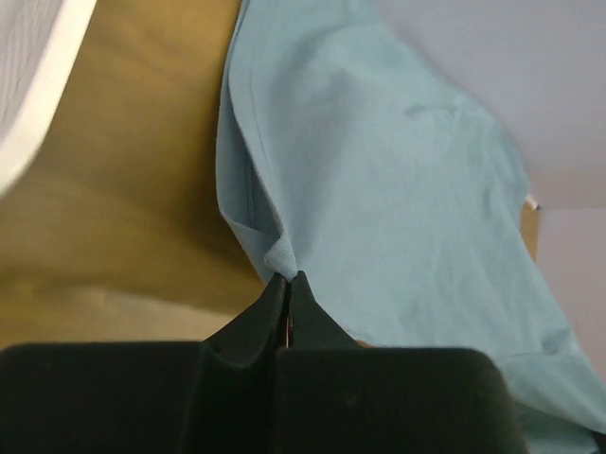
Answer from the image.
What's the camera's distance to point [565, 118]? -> Depth: 521 millimeters.
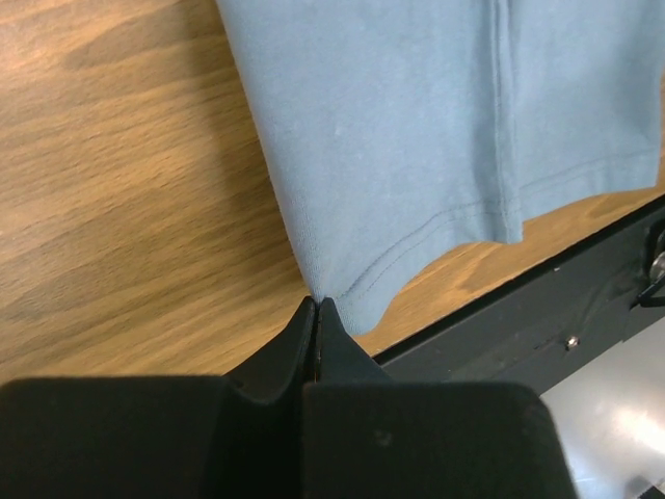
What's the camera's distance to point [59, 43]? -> Depth: 120 millimeters.
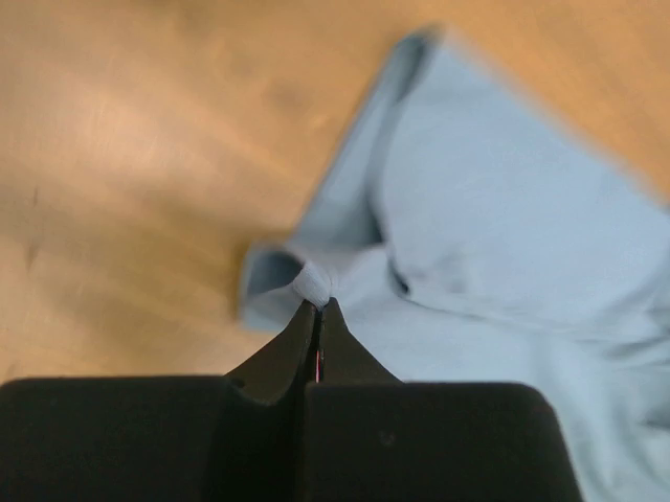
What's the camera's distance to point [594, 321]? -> Depth: 330 millimeters.
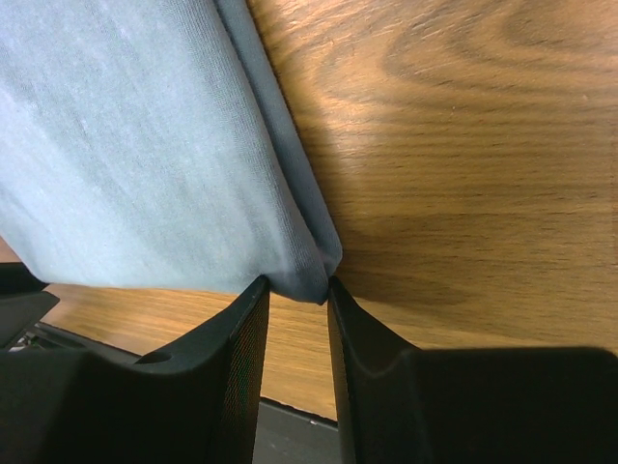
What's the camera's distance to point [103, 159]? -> Depth: 155 millimeters.
